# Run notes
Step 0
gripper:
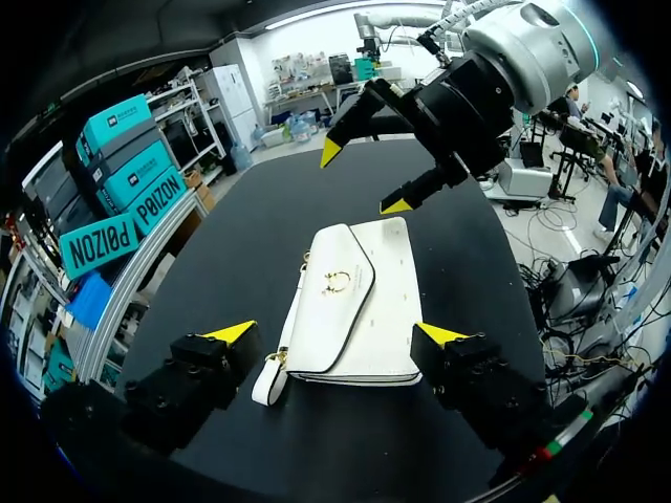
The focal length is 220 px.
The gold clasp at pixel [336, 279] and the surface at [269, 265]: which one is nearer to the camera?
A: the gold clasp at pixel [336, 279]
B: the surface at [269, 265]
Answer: A
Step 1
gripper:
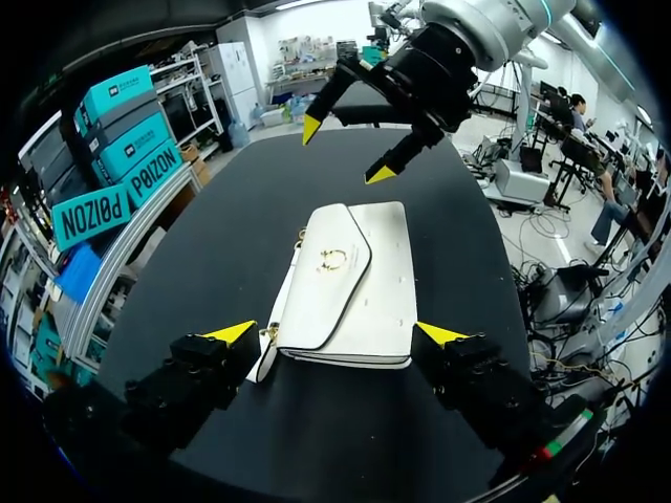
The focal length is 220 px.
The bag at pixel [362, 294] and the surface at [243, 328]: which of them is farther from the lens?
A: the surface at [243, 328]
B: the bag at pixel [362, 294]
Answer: B
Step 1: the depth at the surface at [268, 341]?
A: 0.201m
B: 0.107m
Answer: A
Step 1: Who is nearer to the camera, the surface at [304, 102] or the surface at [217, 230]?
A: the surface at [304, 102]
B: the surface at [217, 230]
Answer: B
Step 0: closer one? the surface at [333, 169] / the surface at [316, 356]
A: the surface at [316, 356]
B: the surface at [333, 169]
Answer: A
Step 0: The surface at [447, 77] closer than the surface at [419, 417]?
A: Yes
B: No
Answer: A
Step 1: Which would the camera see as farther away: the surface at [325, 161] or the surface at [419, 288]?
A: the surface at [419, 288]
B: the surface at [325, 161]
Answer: B
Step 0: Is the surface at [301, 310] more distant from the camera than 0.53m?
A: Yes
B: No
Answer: B
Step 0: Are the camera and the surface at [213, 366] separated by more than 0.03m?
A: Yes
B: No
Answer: A
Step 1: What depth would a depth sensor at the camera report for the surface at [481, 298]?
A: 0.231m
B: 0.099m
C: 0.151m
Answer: A
